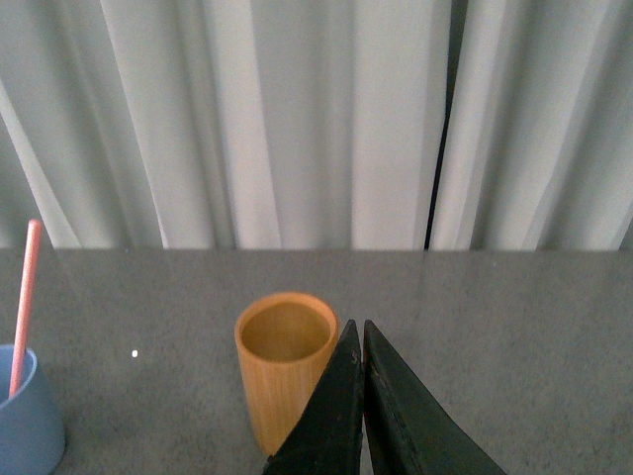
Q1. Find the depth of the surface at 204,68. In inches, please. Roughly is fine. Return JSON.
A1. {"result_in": 21}

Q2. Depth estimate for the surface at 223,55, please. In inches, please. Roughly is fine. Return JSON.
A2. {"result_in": 20}

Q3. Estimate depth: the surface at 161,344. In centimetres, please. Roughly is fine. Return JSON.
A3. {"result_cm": 46}

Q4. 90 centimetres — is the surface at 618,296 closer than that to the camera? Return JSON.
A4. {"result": true}

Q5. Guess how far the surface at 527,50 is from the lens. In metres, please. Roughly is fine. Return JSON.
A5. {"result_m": 0.51}

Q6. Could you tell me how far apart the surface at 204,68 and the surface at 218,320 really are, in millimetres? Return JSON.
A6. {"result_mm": 340}

